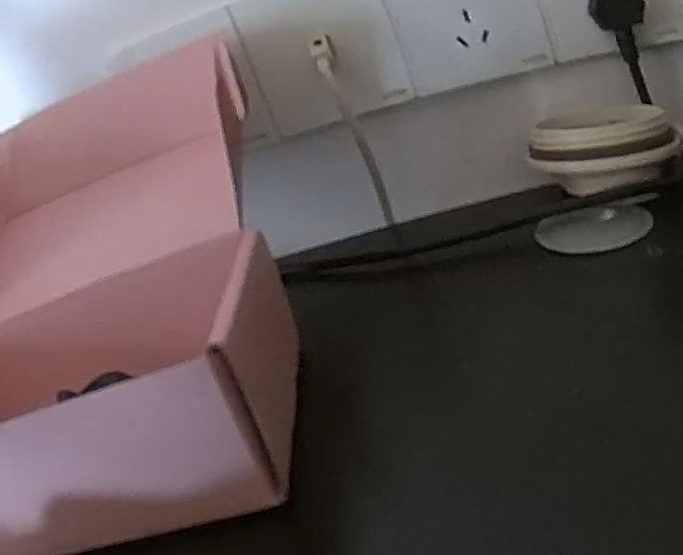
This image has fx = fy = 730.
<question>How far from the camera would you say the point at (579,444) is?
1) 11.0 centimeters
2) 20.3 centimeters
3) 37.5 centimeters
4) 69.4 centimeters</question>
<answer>2</answer>
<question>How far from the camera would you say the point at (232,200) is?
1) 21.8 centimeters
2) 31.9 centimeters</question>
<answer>2</answer>
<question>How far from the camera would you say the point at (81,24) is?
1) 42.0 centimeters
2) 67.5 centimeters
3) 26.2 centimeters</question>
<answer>1</answer>
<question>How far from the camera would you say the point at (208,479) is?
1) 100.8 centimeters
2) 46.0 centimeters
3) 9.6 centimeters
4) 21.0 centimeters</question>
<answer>4</answer>
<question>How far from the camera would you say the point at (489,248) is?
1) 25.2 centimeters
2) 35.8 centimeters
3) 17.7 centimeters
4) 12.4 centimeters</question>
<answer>2</answer>
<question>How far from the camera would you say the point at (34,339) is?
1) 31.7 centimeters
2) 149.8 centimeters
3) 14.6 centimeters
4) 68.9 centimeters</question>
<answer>1</answer>
